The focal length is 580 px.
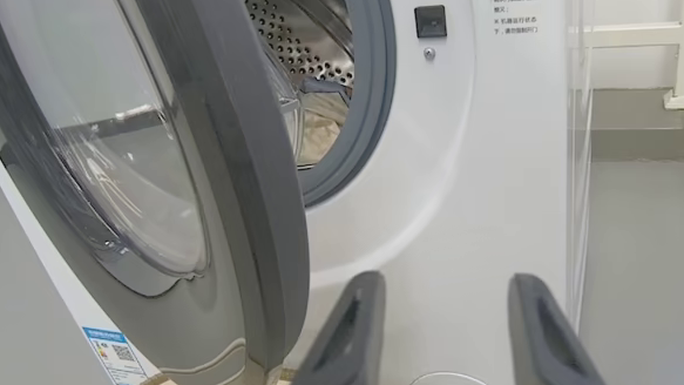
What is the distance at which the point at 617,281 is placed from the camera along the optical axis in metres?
0.780

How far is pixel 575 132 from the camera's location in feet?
1.395

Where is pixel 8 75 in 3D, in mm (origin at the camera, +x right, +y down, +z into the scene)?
(-281, -100, 530)

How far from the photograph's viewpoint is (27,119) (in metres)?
0.540

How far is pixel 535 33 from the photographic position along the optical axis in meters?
0.350

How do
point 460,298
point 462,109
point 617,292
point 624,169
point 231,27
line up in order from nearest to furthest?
point 231,27 < point 462,109 < point 460,298 < point 617,292 < point 624,169

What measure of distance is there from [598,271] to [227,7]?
2.456ft

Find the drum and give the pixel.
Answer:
(288, 8)

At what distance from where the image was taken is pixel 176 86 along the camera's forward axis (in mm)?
215

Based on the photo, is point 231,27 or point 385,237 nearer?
point 231,27

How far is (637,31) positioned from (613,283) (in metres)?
0.516

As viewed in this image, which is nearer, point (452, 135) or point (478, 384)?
point (452, 135)

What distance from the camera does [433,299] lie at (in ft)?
1.624

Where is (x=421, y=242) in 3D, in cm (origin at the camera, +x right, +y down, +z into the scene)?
(6.6, 4.0, 46.8)

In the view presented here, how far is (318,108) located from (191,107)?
429mm

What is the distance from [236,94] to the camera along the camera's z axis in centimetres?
21.7

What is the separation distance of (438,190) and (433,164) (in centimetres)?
2.1

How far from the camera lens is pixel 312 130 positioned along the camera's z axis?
626 millimetres
